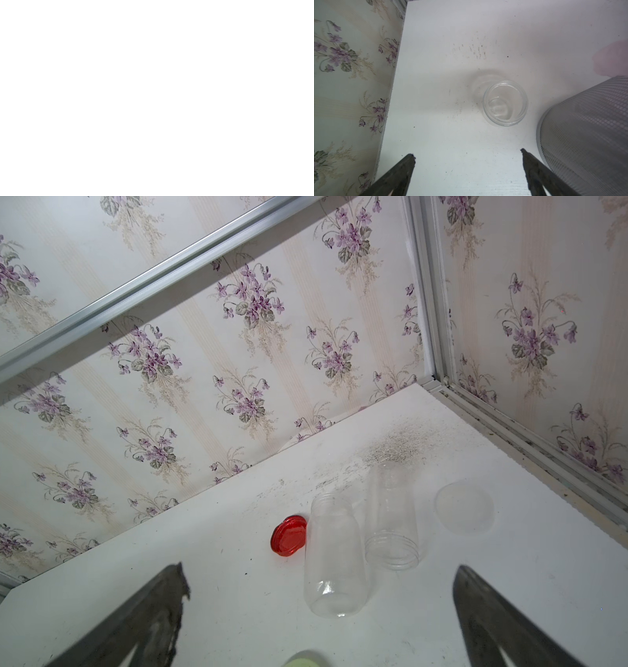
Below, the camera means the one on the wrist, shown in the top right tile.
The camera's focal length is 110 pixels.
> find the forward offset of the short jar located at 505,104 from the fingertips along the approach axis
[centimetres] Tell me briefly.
19.7 cm from the fingertips.
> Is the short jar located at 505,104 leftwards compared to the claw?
No
